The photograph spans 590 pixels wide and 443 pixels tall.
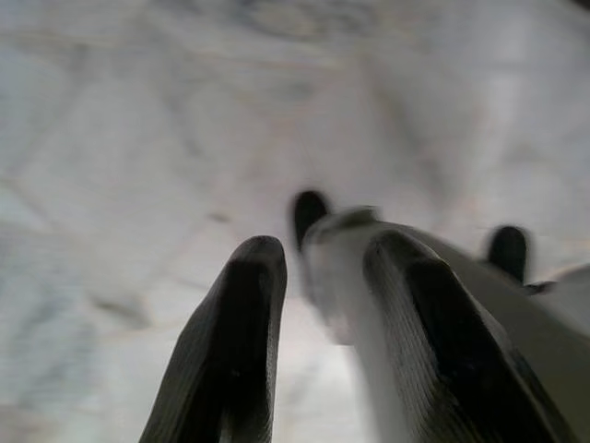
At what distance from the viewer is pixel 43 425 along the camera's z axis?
726 millimetres

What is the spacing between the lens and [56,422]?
722 millimetres

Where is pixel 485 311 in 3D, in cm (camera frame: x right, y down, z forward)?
(3.6, 1.7, 7.2)

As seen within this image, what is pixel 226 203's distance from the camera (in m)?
0.630

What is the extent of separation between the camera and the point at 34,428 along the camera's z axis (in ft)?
2.395

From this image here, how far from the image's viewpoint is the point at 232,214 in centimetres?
62.8

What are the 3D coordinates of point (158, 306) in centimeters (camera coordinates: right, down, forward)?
(-24.4, 14.8, 65.0)

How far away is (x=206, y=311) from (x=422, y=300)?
39 mm

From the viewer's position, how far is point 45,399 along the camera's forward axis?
717 millimetres

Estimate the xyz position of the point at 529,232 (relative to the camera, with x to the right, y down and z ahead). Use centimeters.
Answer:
(39.4, 1.8, 63.8)

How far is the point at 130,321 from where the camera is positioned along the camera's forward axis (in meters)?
0.660

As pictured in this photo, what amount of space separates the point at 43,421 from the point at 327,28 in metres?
0.898

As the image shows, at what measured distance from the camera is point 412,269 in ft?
0.249

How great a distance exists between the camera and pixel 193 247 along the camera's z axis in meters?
0.637
